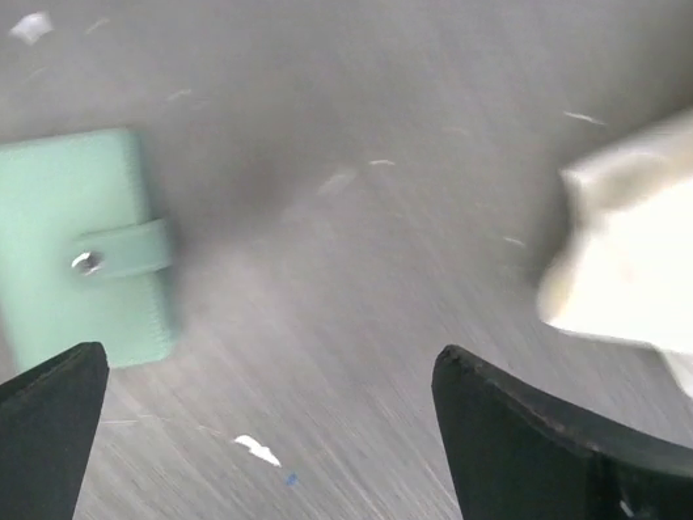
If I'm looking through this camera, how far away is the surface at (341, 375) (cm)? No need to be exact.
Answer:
Around 31 centimeters
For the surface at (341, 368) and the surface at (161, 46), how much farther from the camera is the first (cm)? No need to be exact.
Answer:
Around 5 centimeters
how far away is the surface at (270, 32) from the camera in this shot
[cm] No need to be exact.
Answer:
Around 26 centimeters
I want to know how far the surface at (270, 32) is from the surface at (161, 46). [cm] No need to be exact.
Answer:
Around 5 centimeters
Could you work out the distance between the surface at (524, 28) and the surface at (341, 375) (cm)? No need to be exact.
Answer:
Around 20 centimeters
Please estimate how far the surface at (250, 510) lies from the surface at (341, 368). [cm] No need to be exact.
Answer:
Around 10 centimeters
